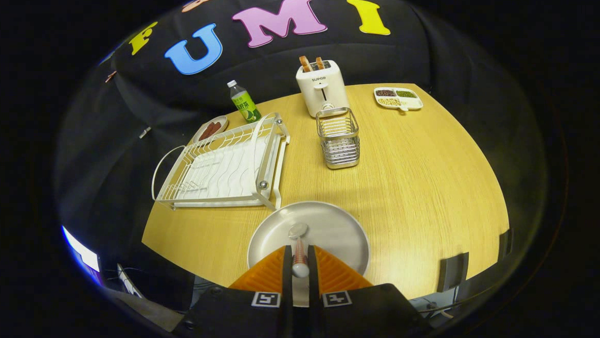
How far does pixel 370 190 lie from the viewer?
27.7 cm

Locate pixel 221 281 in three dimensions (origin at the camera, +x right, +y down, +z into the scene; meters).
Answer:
(-0.159, 0.253, 0.236)

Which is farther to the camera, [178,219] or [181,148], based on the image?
[181,148]

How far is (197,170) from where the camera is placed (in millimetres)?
501

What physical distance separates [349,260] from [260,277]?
172 mm

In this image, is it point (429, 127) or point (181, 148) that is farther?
point (181, 148)

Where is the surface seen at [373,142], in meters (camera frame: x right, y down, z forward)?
(0.164, -0.071, 0.353)

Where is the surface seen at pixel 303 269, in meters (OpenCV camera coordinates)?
(0.002, 0.083, 0.102)

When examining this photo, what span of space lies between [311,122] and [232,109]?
548 millimetres

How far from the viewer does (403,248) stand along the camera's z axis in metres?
0.190

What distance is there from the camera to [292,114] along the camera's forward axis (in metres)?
0.545

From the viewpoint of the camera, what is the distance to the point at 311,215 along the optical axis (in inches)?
10.71

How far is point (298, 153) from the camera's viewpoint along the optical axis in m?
0.402

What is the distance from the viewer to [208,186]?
42.5 centimetres

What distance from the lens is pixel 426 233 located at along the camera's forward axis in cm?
19.0

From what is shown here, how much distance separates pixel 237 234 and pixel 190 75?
0.864 meters

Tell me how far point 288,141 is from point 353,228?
29.9 cm

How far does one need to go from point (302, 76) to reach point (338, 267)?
1.479ft

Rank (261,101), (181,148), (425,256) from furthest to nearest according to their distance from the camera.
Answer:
(181,148) → (261,101) → (425,256)

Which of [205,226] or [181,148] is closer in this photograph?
[205,226]

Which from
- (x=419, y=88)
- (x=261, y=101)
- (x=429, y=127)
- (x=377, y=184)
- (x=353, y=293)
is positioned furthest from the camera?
(x=261, y=101)

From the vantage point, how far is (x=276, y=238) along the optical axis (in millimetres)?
264

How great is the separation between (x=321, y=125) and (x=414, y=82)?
28.34 inches
